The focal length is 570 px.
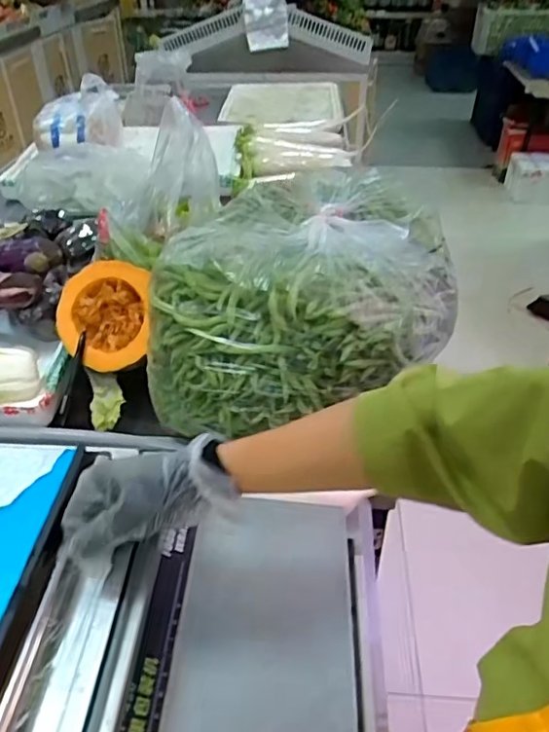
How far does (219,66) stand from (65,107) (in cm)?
130.2

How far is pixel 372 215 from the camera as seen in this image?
2.626 ft

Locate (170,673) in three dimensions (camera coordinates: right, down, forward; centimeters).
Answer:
(-8.3, 24.5, 45.3)

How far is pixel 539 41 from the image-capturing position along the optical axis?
2330 mm

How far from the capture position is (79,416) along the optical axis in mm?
812

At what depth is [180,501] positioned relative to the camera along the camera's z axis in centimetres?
41.3

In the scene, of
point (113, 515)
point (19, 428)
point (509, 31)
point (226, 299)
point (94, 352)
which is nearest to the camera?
point (113, 515)

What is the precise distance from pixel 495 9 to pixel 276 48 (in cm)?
91.9

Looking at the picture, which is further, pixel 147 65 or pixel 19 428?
pixel 147 65

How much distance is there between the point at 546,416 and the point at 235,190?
1.16 m

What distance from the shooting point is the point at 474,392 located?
0.37 meters

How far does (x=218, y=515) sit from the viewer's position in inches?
16.78

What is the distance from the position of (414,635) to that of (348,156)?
41.74 inches

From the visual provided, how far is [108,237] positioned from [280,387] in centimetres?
50.6

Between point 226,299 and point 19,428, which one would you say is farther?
point 19,428

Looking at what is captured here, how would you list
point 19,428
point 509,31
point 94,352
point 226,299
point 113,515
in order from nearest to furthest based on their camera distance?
point 113,515 < point 226,299 < point 19,428 < point 94,352 < point 509,31

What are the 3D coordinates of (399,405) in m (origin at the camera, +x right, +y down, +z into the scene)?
(0.096, 0.030, 0.438)

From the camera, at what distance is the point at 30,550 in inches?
18.37

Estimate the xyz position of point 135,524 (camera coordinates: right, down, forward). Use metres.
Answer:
(-0.101, 0.115, 0.412)

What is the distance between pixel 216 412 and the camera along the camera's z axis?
2.289 ft

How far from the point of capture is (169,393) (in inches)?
28.93

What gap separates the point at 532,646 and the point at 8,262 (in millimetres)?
910

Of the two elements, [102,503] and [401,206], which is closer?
[102,503]
